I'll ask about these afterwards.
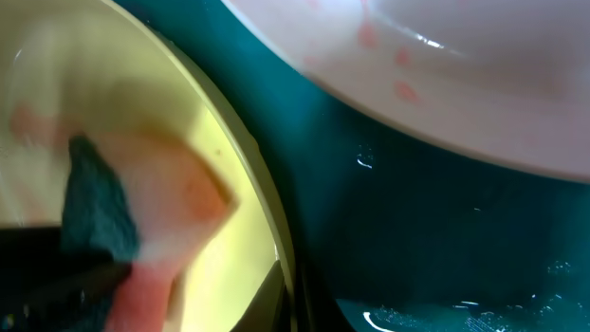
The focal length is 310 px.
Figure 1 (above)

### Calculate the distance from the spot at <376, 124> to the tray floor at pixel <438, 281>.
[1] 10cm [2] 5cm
2

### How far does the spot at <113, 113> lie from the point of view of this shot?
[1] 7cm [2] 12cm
2

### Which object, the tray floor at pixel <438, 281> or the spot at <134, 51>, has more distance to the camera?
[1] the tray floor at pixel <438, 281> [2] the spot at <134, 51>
2

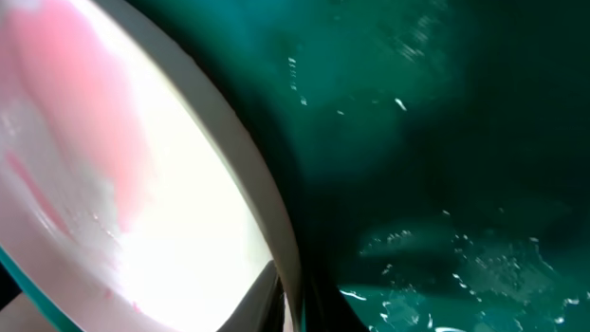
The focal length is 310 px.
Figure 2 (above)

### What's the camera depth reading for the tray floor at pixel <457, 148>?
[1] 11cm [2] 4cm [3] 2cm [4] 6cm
4

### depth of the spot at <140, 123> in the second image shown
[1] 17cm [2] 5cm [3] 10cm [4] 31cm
3

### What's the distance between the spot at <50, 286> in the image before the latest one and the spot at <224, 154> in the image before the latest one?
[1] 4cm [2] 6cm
2

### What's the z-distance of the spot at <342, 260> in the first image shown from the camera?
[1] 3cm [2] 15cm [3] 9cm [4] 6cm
3

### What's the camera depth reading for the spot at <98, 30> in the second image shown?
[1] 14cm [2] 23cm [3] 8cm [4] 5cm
3

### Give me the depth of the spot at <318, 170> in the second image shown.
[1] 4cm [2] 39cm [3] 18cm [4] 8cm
4

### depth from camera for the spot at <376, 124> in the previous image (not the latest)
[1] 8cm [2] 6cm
1

